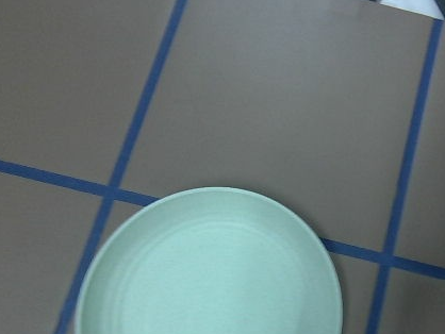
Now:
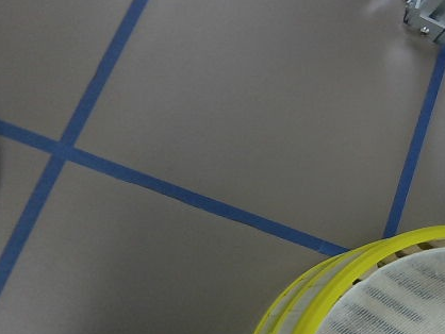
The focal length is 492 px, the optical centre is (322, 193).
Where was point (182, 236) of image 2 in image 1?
out of view
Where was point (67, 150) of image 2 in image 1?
[389, 259]
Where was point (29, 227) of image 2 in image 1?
[375, 325]
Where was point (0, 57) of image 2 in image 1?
[326, 190]
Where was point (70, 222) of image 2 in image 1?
[404, 318]
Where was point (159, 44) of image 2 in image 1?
[438, 154]
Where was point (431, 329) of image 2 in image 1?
out of view
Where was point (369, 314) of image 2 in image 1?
out of view
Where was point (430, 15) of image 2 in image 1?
out of view
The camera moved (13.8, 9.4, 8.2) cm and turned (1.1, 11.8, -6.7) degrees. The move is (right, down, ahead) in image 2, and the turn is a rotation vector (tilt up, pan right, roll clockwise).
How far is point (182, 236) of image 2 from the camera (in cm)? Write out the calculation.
Same point in image 1: out of view, so can't triangulate
Estimated depth ≈ 34.8 cm
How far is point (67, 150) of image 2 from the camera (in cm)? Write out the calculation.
Same point in image 1: (389, 259)
Lens distortion: small
Without the rotation = (389, 259) rotated by (-1.1, -11.8, 6.7) degrees = (279, 270)
Disparity in x = 279 − 67 = 212 px
Pixels from centre = 279 − 322 = -43 px
Depth = (focal length × move right − pixels from centre × move ahead) ÷ disparity = (492 × 13.8 − (-43) × 8.2) ÷ 212 = (6789.6 − (-352.6)) ÷ 212 = 7142.2 ÷ 212 = 33.7 cm
